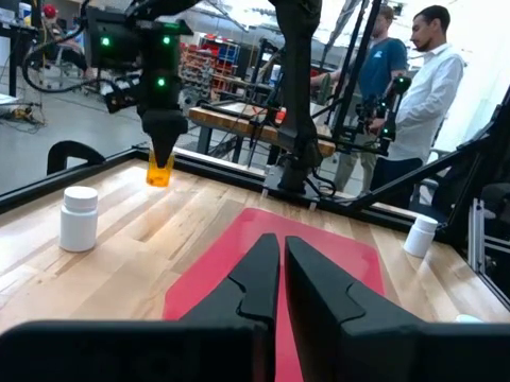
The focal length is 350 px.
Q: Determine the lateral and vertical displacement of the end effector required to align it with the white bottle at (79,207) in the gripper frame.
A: Left: 21.0 centimetres, down: 9.2 centimetres
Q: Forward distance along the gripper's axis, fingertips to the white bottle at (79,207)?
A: 26.5 centimetres
